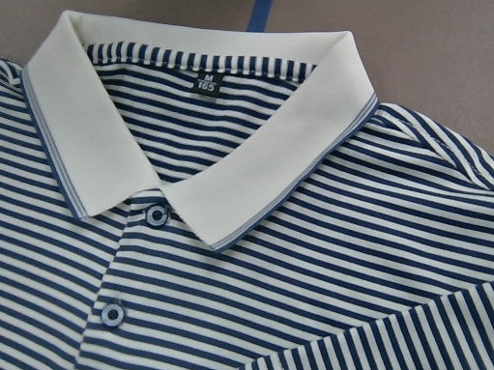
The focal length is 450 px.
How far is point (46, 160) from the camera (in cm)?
23.7
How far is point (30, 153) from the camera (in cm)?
23.8
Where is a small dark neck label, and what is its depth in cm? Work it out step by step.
Pixel: (206, 85)
Endpoints: (196, 80), (219, 85)
Span in pixels = √((219 - 196)² + (85 - 80)²) = 24 px
Real span ≈ 1.3 cm
Depth = focal length × real span / span in pixels = 450 × 1.3 / 24 = 24.4 cm
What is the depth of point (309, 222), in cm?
21.9
